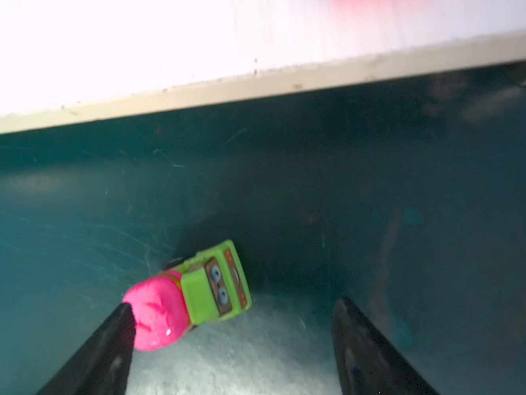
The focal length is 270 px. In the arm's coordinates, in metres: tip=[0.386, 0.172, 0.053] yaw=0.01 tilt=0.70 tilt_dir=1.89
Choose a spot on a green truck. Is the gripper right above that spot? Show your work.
Green truck: at (190, 298)
Spot straight below the gripper: (237, 296)
Offset right in the picture ≈ -0.017 m
Offset up in the picture ≈ 0.001 m
Picture right, in the arm's axes = (cos(yaw), sin(yaw)) = (cos(0.01), sin(0.01)) = (1.000, 0.010)
Picture up, in the arm's axes = (-sin(yaw), cos(yaw)) = (-0.010, 1.000)
Move = offset right × picture right + offset up × picture up = -0.017 × (1.000, 0.010) + 0.001 × (-0.010, 1.000) = (-0.017, 0.001) m
Target = tip + move = (0.386, 0.172) + (-0.017, 0.001) = (0.369, 0.173) m
Length of the move = √((-0.017)² + 0.001²) = 0.017 m
Lined up (within 0.02 m)? 0.017 < 0.02, so yes
